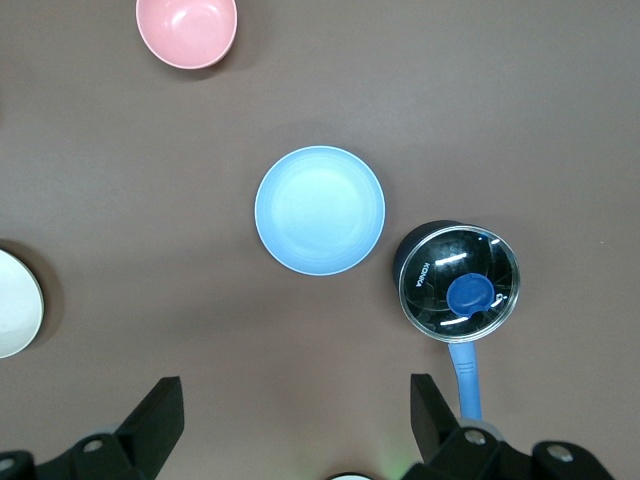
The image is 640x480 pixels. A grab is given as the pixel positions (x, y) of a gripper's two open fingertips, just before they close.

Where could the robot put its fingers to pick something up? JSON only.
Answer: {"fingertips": [[313, 280], [318, 249]]}

